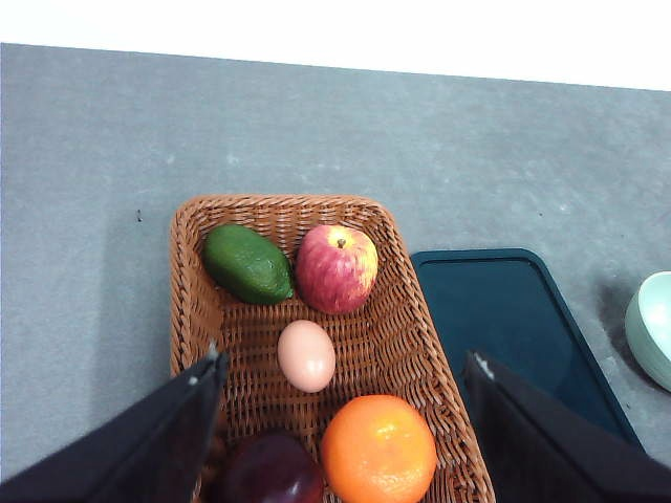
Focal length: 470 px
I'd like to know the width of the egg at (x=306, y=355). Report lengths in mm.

roughly 43mm

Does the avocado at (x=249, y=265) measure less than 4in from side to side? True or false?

true

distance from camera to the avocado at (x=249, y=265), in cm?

roughly 38.4cm

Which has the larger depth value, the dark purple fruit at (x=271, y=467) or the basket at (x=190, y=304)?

the basket

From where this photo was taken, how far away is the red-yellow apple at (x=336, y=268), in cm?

roughly 37.8cm

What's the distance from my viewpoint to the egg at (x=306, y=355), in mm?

roughly 357mm

